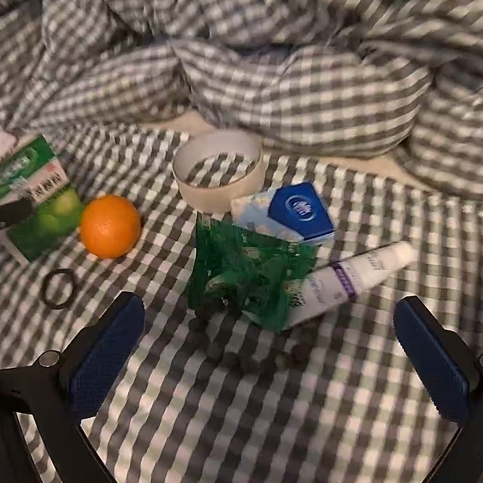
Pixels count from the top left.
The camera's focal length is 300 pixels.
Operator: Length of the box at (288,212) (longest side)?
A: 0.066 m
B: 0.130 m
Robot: A
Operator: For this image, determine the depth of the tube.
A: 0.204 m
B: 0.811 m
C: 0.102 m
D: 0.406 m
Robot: A
